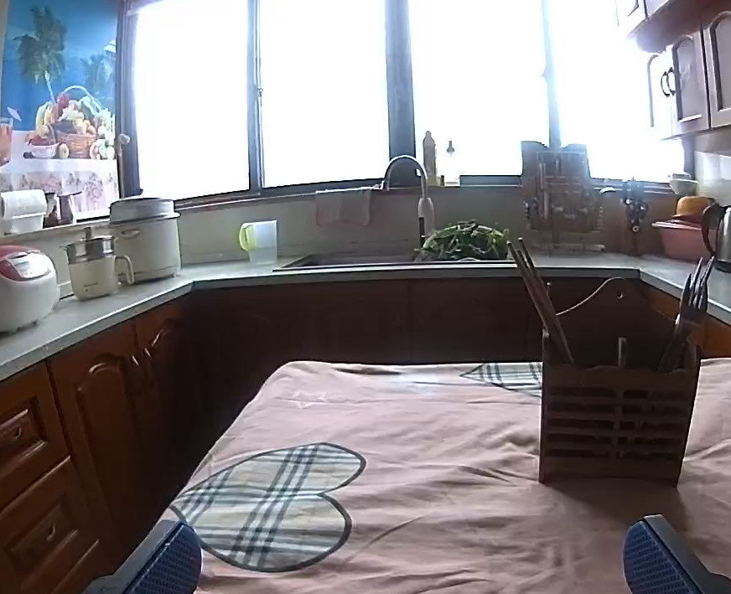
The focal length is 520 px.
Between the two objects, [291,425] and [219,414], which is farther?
[219,414]

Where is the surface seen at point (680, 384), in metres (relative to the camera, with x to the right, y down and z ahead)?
(0.275, 0.070, 0.389)

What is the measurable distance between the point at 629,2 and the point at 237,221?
185.5 cm

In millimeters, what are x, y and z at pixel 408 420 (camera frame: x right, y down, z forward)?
(50, 145, 593)

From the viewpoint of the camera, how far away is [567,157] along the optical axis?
5.881 feet

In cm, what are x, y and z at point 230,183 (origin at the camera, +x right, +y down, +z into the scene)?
(-64.2, -54.6, 236.8)

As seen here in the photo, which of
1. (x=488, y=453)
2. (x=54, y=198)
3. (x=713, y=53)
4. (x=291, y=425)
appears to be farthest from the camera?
(x=54, y=198)

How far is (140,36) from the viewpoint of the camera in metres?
2.289

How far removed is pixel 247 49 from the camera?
2233mm

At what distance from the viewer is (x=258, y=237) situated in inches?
75.89

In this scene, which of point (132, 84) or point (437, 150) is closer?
point (437, 150)

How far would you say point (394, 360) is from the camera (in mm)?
1606

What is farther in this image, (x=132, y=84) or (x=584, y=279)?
(x=132, y=84)

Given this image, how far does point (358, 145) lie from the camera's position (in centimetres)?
226.1

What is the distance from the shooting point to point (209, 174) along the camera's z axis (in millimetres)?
2378

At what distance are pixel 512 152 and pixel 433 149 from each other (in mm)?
381

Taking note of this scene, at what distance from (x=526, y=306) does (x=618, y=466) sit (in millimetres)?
1123

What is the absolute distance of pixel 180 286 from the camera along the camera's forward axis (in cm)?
156.7

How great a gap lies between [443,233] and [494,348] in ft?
1.584

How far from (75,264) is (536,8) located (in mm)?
2136

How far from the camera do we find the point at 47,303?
119.0 cm

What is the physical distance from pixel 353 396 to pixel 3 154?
1.723m

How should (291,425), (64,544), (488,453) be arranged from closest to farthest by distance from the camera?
(488,453) < (291,425) < (64,544)
